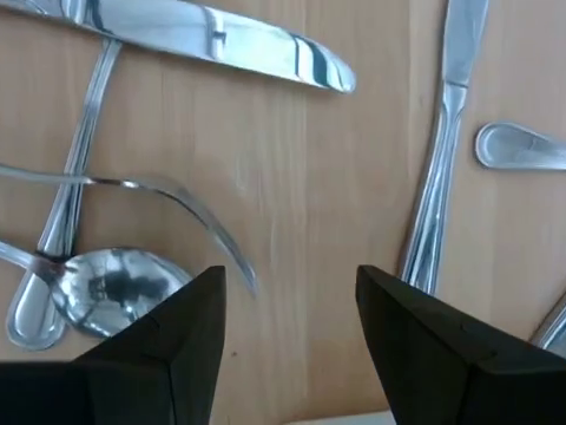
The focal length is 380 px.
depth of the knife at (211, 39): 0.14 m
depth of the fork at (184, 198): 0.15 m
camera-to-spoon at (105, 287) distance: 0.14 m
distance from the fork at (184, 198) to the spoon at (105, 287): 0.04 m
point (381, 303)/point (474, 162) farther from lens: point (474, 162)
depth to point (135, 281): 0.14 m
